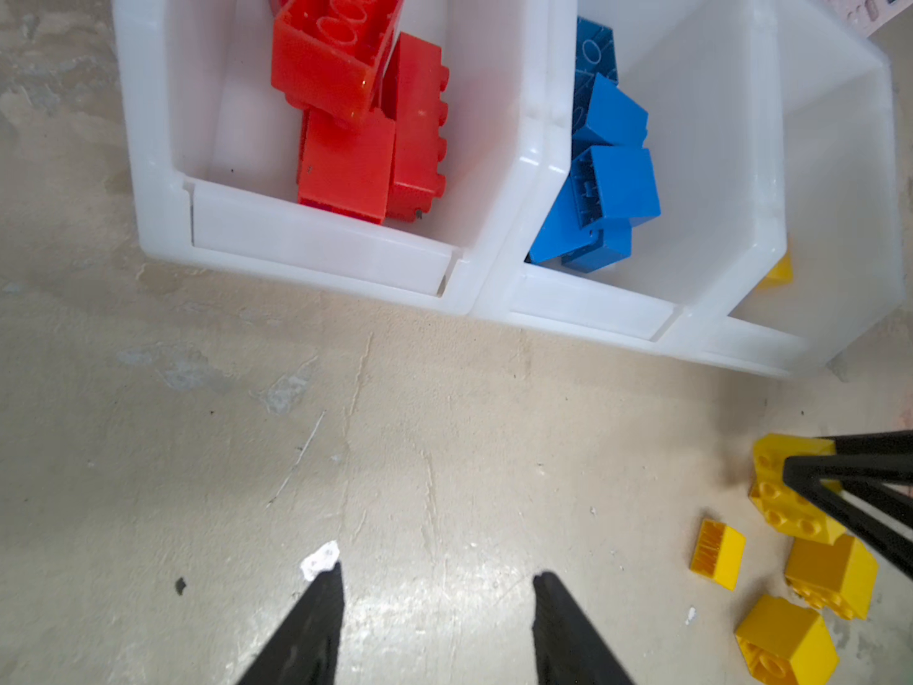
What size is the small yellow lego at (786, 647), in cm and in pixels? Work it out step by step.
Actual size ≈ 5.1 cm
Opposite edges: (766, 684), (808, 609)
Size in pixels = √((808 − 766)² + (684 − 609)²) = 86 px
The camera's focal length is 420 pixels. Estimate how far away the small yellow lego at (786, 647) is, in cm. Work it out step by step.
Distance = focal length × actual size ÷ size in pixels = 420 × 5.1 ÷ 86 = 24.9 cm
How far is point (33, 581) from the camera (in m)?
0.142
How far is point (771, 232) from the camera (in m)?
0.185
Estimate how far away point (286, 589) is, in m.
0.171
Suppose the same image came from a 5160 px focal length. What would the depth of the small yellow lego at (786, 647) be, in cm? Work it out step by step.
Distance = focal length × actual size ÷ size in pixels = 5160 × 5.1 ÷ 86 = 306.0 cm
